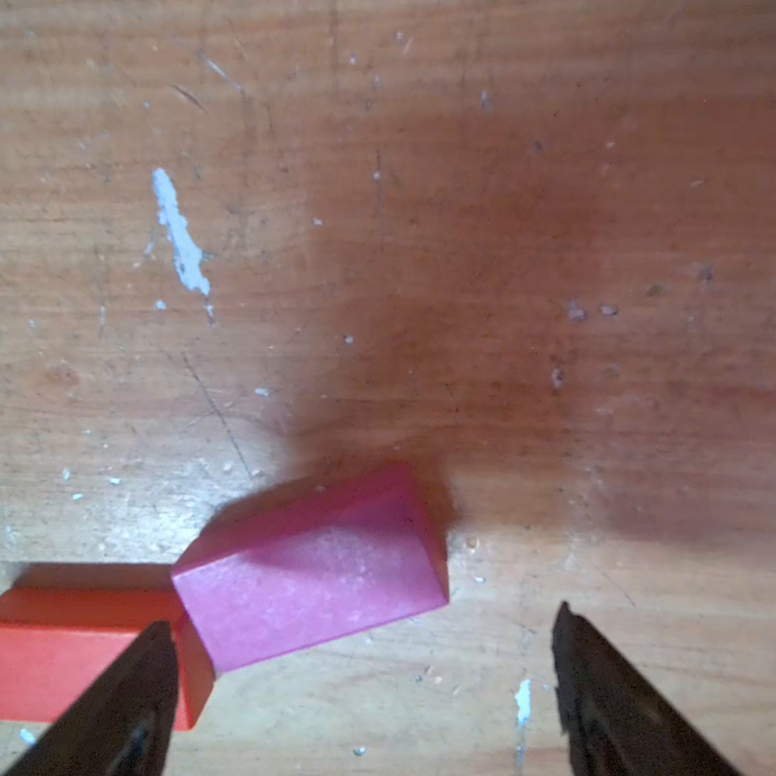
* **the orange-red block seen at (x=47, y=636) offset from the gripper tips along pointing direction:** 2 cm
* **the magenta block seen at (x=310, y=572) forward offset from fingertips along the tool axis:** 2 cm
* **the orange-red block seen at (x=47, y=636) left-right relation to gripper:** left
